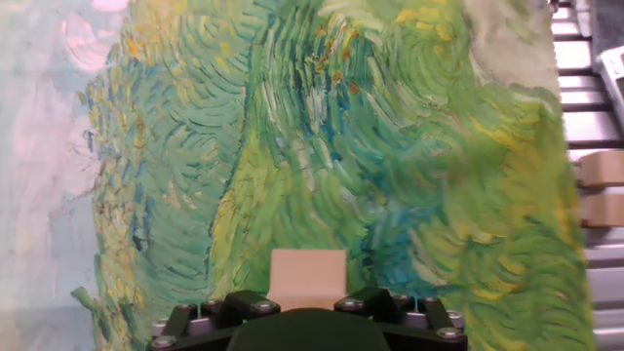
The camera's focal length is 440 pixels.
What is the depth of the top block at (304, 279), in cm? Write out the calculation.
Actual size: about 5.9 cm
Opposite edges: (270, 279), (345, 279)
Apparent size = 345 - 270 = 75 px
Depth = focal length * actual size / apparent size = 440 * 5.9 / 75 = 34.6 cm
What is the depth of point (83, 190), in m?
0.407
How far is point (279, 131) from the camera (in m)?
0.430
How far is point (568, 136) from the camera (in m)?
0.452
